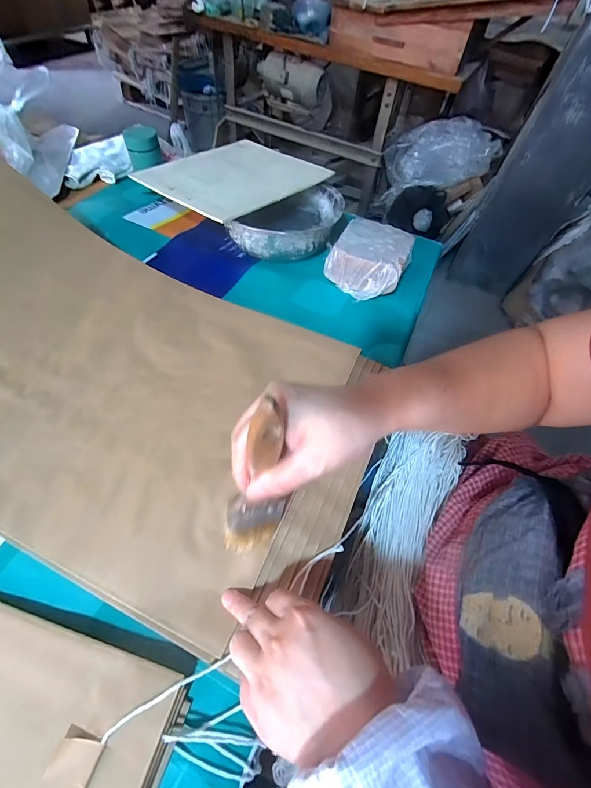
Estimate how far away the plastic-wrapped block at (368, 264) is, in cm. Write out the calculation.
Edges: (386, 224), (352, 297)
Actual span ≈ 13.4 cm
Apparent span = √((386 - 352)² + (297 - 224)²) = 81 px
Focal length ≈ 340 px
Distance from the camera = focal length × actual span / apparent span = 340 × 13.4 / 81 = 56.2 cm
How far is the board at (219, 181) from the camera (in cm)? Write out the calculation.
Edges: (130, 177), (333, 172)
Actual span ≈ 35.8 cm
Apparent span = √((333 - 130)² + (177 - 172)²) = 203 px
Distance from the camera = focal length × actual span / apparent span = 340 × 35.8 / 203 = 60.0 cm
